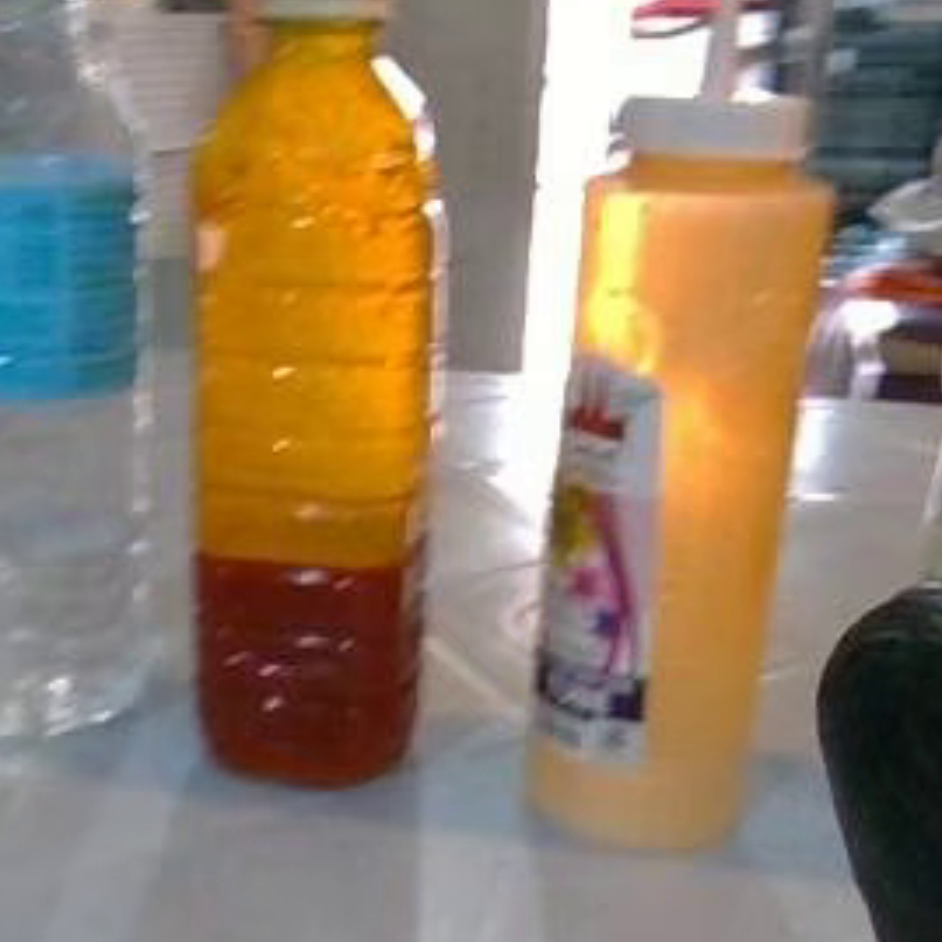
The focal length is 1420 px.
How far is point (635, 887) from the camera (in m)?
0.324
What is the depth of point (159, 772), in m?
0.374
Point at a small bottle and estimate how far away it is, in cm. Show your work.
Position in the image: (705, 236)
Edges: (634, 846), (721, 102)
Size in pixels = √((721 − 634)² + (846 − 102)²) = 749 px
Physical size ≈ 16.4 cm
Depth = focal length × physical size / size in pixels = 1420 × 16.4 / 749 = 31.1 cm
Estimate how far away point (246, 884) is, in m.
0.325
